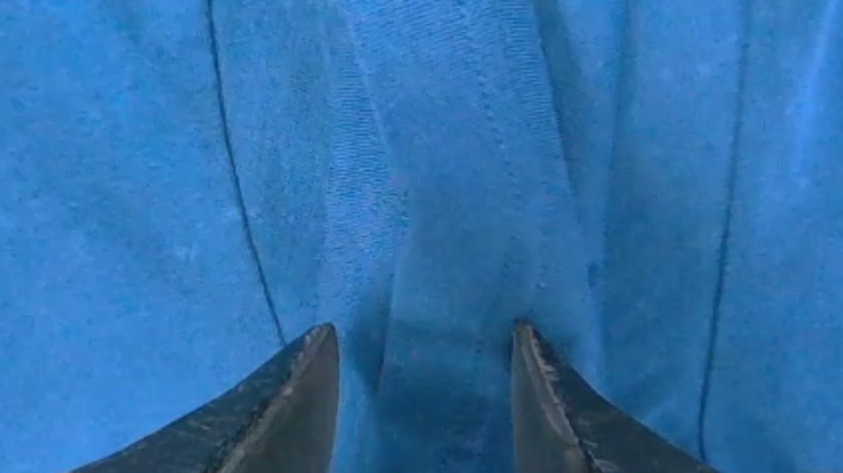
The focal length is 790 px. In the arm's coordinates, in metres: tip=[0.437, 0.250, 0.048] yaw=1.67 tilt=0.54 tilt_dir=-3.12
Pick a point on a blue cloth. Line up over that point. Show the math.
Blue cloth: at (186, 70)
Spot straight below the gripper: (421, 334)
Gap right in the picture ≈ -0.041 m
Gap up in the picture ≈ 0.050 m
Picture right, in the arm's axes = (cos(yaw), sin(yaw)) = (cos(1.67), sin(1.67)) = (-0.099, 0.995)
Picture up, in the arm's axes = (-sin(yaw), cos(yaw)) = (-0.995, -0.099)
Move = gap right × picture right + gap up × picture up = -0.041 × (-0.099, 0.995) + 0.050 × (-0.995, -0.099) = (-0.046, -0.046) m
Target = tip + move = (0.437, 0.250) + (-0.046, -0.046) = (0.391, 0.204) m
Length of the move = √((-0.046)² + (-0.046)²) = 0.065 m
Lined up before moving (within 0.02 m)? 0.065 ≥ 0.02, so no
